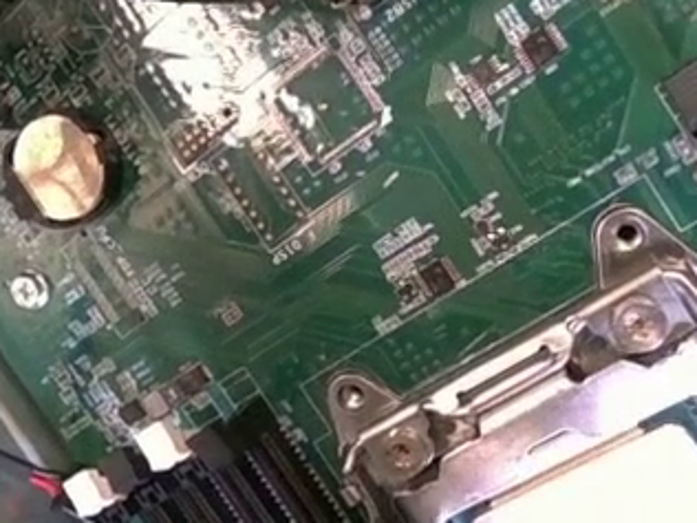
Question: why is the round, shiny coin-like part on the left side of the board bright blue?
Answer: it's not blue, it's a pale gold or silvery colour

Question: How far does the camera sit from the metal-framed socket at [612, 325], in centimetres? Digits only.
Answer: 14.1

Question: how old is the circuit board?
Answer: can't tell its age from a photo.

Question: Depth reading at point [305, 365], in centimetres? Digits only.
Answer: 16.4

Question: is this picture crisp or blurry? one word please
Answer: blurry

Question: Camera-to-point [281, 148] range, in centimetres? Digits only.
Answer: 15.8

Question: What is the depth value of the green motherboard at [453, 122], in centimetres? Digits only.
Answer: 14.8

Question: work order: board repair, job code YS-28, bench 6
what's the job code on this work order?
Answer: the job code is YS-28.

